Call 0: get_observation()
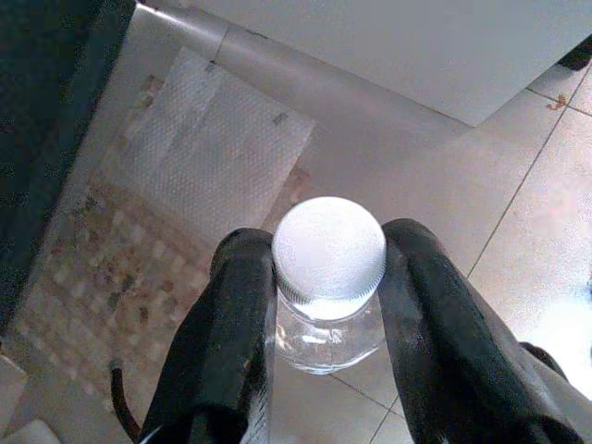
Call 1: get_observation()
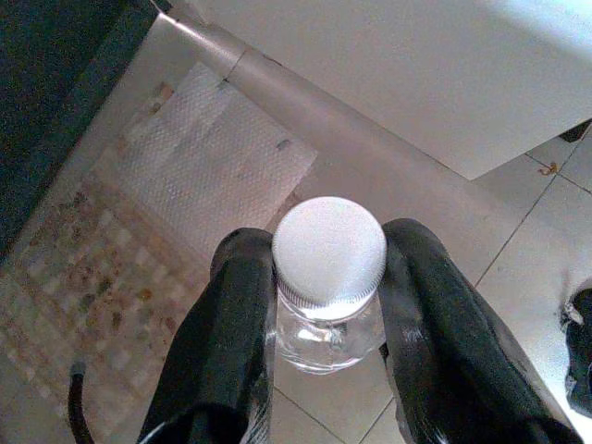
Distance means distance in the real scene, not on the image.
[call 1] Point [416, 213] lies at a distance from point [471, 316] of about 61.8 cm.
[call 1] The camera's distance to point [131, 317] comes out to 73.0 cm.
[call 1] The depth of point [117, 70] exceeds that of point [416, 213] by 11.6 cm.
